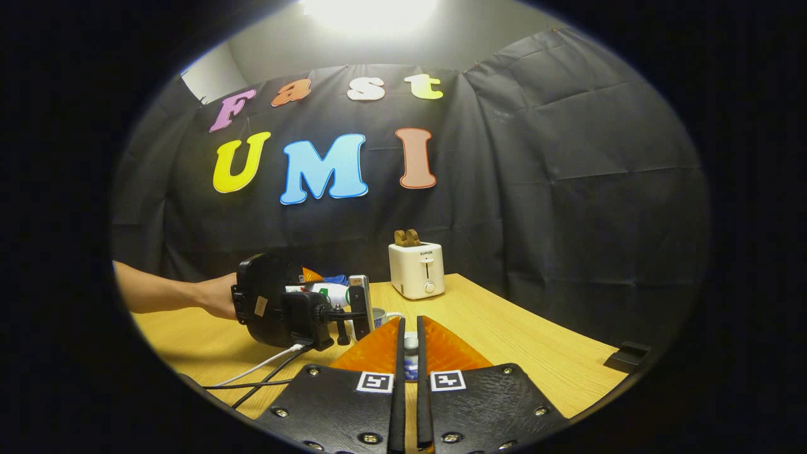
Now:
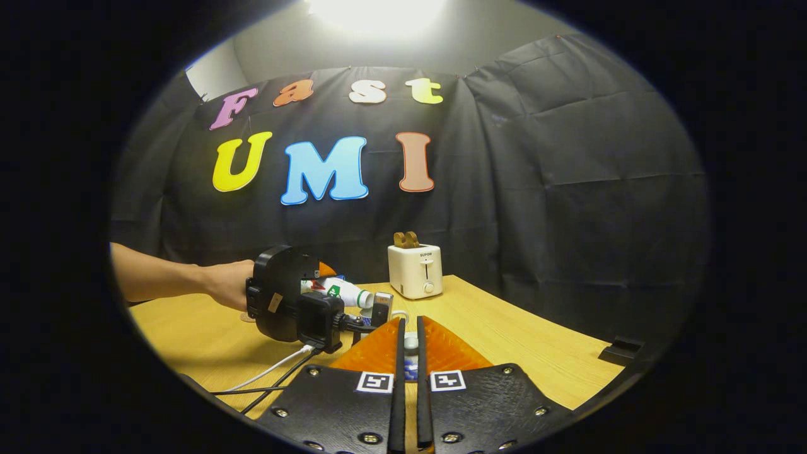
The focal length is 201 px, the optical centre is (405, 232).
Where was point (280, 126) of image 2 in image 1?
[279, 126]
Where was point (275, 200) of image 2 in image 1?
[274, 199]
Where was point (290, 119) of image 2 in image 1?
[289, 118]
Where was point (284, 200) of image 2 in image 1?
[283, 200]
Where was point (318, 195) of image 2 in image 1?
[317, 194]
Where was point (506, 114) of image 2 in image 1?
[508, 108]
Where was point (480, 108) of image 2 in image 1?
[481, 103]
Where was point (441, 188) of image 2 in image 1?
[443, 184]
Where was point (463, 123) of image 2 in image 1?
[464, 118]
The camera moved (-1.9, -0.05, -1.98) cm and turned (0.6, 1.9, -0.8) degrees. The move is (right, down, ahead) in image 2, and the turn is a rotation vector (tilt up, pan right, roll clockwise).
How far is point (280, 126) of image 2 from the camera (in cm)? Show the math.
In image 1: (279, 126)
Lens distortion: too large to triangulate
Depth by eye ≈ 69.2 cm
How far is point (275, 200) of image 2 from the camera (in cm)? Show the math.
In image 1: (274, 199)
Lens distortion: too large to triangulate
Depth by eye ≈ 67.5 cm
